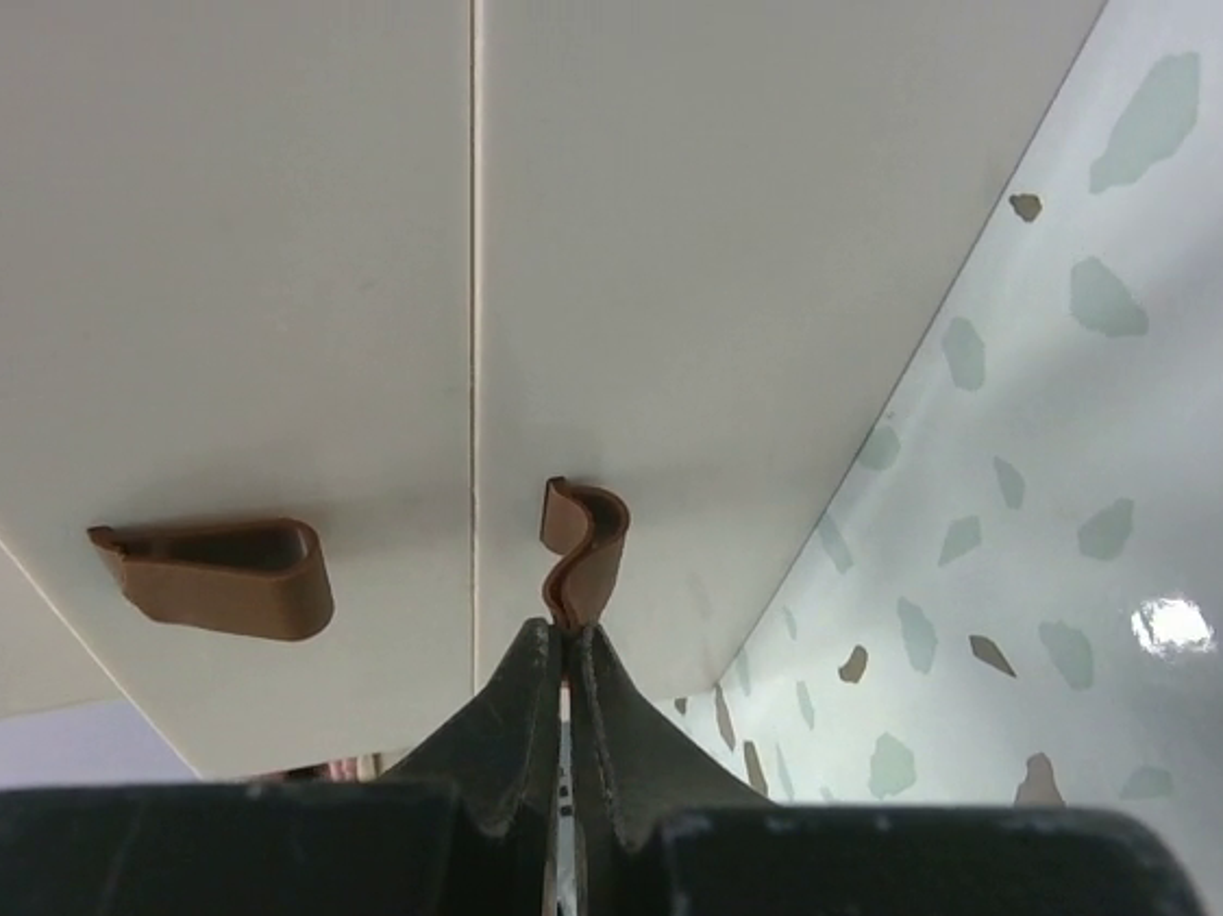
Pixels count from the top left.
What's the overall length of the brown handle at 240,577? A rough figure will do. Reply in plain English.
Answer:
About 33 mm.
